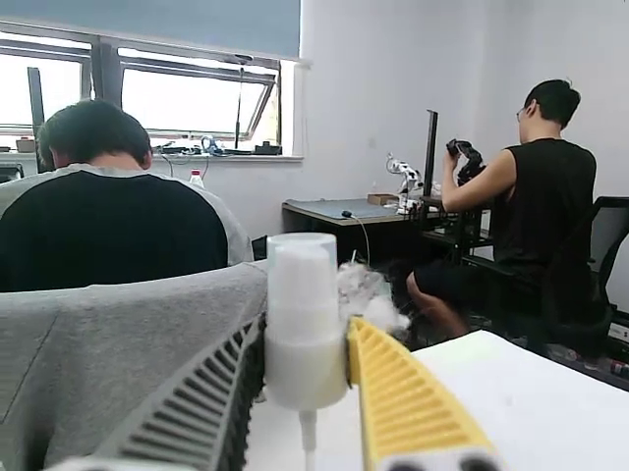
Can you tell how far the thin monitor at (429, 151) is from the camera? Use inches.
I'd say 86.6in.

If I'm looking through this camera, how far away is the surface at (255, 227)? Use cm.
236.4cm from the camera.

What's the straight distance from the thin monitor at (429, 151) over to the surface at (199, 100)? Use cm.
About 117.3cm apart.

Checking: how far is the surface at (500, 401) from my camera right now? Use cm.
Depth: 56.7cm.

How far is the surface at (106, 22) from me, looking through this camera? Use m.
Somewhere near 1.820m.

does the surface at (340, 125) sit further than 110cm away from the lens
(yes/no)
Yes.

